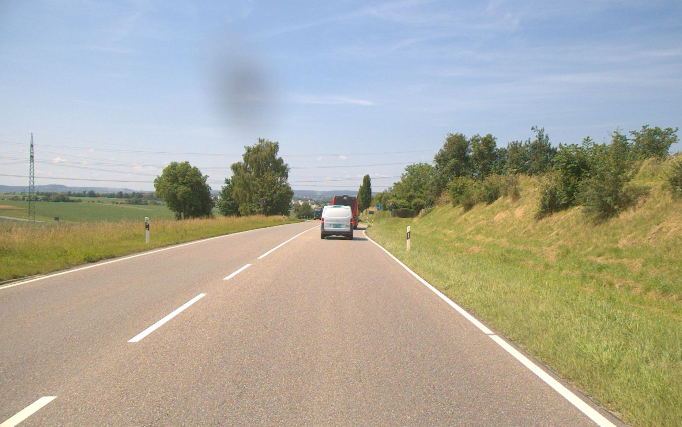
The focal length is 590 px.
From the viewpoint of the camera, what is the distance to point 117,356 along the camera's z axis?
6112 millimetres

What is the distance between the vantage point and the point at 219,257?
1878cm

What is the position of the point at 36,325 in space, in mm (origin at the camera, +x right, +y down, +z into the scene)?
(-3972, 1391, 7771)

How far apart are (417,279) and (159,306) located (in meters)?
6.45

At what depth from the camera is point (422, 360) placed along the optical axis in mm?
6137

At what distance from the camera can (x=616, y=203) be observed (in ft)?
62.8

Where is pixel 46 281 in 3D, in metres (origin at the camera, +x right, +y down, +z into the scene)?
(-5.99, 1.31, 12.14)

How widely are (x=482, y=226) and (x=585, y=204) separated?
847 centimetres

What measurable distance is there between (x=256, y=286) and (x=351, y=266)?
5.42 metres

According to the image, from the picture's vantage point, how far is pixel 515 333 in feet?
24.1

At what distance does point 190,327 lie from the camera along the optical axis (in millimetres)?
7710

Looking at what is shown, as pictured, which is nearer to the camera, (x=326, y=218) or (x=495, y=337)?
(x=495, y=337)

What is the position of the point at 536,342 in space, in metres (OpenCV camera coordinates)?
(2.23, 1.40, 6.71)

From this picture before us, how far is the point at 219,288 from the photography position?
11488 millimetres

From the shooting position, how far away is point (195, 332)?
742 centimetres

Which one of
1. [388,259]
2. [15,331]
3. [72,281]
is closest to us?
[15,331]

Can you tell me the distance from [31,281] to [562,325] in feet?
33.4

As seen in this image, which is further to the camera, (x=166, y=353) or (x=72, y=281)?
(x=72, y=281)

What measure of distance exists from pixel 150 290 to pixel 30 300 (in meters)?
2.02

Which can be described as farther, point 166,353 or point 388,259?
point 388,259

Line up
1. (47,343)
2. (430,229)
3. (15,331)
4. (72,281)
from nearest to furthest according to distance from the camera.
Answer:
(47,343) → (15,331) → (72,281) → (430,229)

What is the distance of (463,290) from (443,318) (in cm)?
251

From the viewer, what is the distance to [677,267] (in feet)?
39.9
